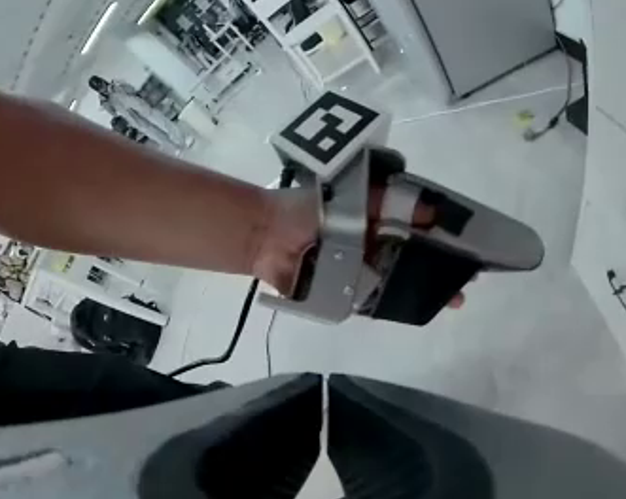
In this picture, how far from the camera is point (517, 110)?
It's about 81.0 centimeters away.
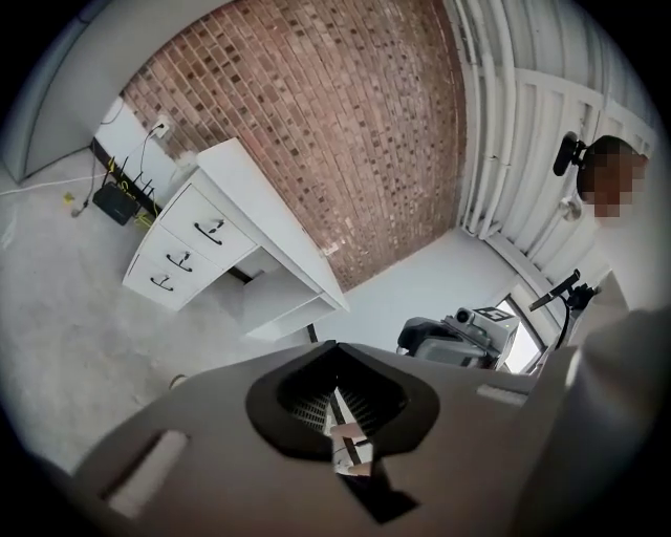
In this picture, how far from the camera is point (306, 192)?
It's about 105.2 centimeters away.
